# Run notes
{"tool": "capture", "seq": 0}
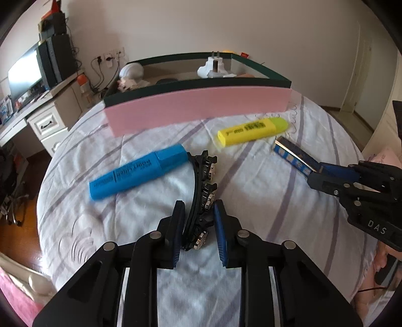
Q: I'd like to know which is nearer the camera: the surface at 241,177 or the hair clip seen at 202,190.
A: hair clip seen at 202,190
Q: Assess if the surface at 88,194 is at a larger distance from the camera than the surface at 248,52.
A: Nope.
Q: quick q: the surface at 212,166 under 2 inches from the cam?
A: Nope.
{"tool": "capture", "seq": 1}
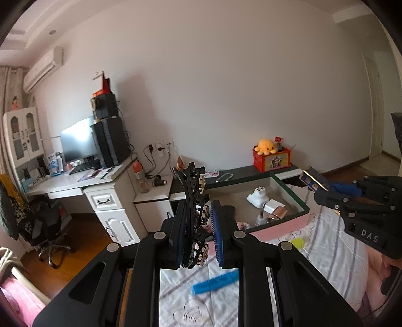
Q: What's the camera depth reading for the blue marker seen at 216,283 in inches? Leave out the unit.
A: 8.9
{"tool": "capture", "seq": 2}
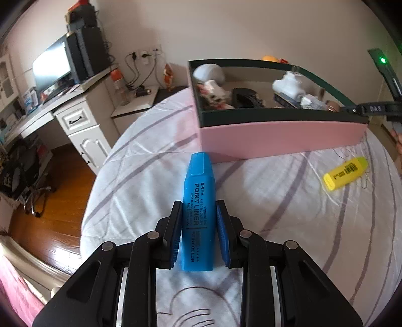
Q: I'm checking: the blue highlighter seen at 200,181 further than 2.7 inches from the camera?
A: Yep.
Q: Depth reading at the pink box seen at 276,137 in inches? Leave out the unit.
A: 5.5
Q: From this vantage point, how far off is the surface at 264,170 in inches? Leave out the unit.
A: 5.7
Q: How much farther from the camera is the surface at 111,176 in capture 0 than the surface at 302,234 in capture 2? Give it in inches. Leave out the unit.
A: 1.3
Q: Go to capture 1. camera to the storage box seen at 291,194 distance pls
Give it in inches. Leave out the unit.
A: 14.7
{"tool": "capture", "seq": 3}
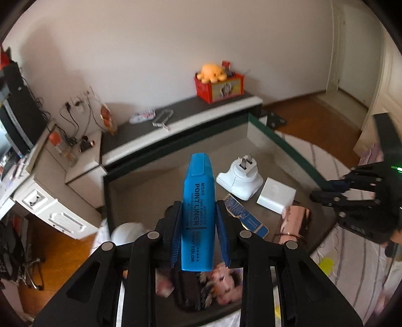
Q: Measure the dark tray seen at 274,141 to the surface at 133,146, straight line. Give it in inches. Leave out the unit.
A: 31.4
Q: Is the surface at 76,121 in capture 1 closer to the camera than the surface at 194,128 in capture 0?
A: Nope.
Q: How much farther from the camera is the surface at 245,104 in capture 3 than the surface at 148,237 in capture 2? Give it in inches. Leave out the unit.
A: 36.3
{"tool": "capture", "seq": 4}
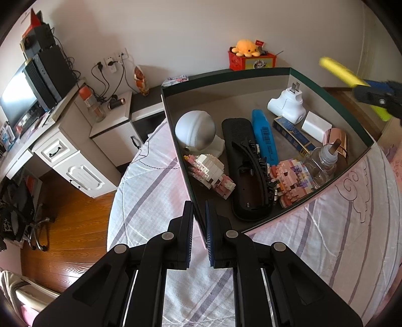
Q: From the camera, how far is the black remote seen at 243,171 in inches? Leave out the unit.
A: 6.5
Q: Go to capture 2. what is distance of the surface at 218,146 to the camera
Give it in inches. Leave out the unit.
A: 5.6
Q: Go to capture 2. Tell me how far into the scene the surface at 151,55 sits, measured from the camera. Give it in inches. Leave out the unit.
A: 36.3
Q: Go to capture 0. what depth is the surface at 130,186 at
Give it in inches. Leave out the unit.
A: 5.2
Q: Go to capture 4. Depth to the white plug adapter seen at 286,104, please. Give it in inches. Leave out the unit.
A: 7.7
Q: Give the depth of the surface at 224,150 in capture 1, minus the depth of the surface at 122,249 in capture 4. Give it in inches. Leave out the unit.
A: 54.0
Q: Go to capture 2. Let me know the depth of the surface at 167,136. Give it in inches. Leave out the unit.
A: 7.5
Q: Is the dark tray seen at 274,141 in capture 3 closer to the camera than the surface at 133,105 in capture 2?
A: Yep.
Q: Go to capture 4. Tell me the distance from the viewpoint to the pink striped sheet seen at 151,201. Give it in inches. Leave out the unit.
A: 7.1
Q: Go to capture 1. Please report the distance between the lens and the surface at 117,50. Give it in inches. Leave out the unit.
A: 41.8
